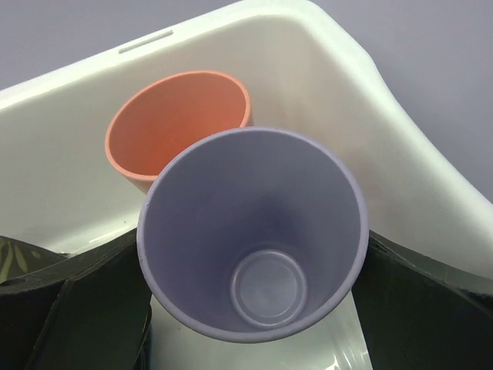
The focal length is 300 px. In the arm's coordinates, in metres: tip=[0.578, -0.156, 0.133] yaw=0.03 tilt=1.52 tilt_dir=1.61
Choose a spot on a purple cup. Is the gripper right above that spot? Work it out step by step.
Purple cup: pixel (252, 229)
Spot straight below the gripper: (249, 226)
Error right in the picture: about 0.000 m
Error up in the picture: about 0.002 m
Picture right, in the arm's axes = (cos(yaw), sin(yaw)) = (cos(0.03), sin(0.03)) = (1.000, 0.030)
Picture up, in the arm's axes = (-sin(yaw), cos(yaw)) = (-0.030, 1.000)
Move = error right * picture right + error up * picture up = 0.000 * (1.000, 0.030) + 0.002 * (-0.030, 1.000) = (0.000, 0.002) m
Goal = tip + move = (0.578, -0.156) + (0.000, 0.002) = (0.578, -0.154) m
Distance to move = sqrt(0.000^2 + 0.002^2) = 0.002 m
Lined up (within 0.02 m)? 0.002 < 0.02, so yes
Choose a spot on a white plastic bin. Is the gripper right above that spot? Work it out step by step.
White plastic bin: pixel (316, 85)
Spot straight below the gripper: (249, 226)
Error right in the picture: about 0.045 m
Error up in the picture: about 0.092 m
Picture right, in the arm's axes = (cos(yaw), sin(yaw)) = (cos(0.03), sin(0.03)) = (1.000, 0.030)
Picture up, in the arm's axes = (-sin(yaw), cos(yaw)) = (-0.030, 1.000)
Move = error right * picture right + error up * picture up = 0.045 * (1.000, 0.030) + 0.092 * (-0.030, 1.000) = (0.042, 0.093) m
Goal = tip + move = (0.578, -0.156) + (0.042, 0.093) = (0.620, -0.063) m
Distance to move = sqrt(0.042^2 + 0.093^2) = 0.102 m
Lined up (within 0.02 m)? 0.102 >= 0.02, so no
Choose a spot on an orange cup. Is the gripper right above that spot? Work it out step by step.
Orange cup: pixel (186, 107)
Spot straight below the gripper: (249, 226)
Error right in the picture: about -0.041 m
Error up in the picture: about 0.089 m
Picture right, in the arm's axes = (cos(yaw), sin(yaw)) = (cos(0.03), sin(0.03)) = (1.000, 0.030)
Picture up, in the arm's axes = (-sin(yaw), cos(yaw)) = (-0.030, 1.000)
Move = error right * picture right + error up * picture up = -0.041 * (1.000, 0.030) + 0.089 * (-0.030, 1.000) = (-0.044, 0.088) m
Goal = tip + move = (0.578, -0.156) + (-0.044, 0.088) = (0.534, -0.068) m
Distance to move = sqrt((-0.044)^2 + 0.088^2) = 0.098 m
Lined up (within 0.02 m)? 0.098 >= 0.02, so no
